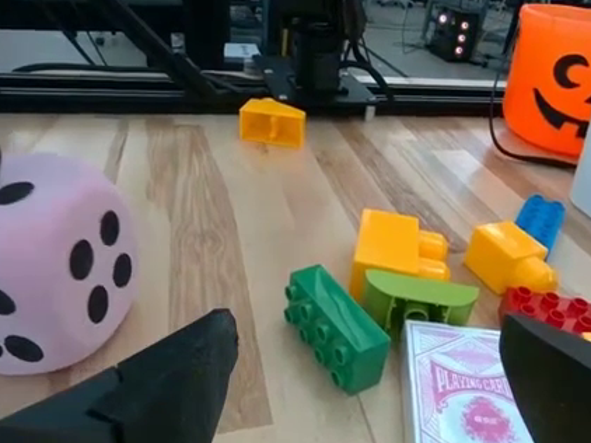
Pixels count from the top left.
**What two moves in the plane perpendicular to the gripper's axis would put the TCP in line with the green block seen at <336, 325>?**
0.2 in left, 2.1 in down

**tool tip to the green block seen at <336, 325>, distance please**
4.3 in

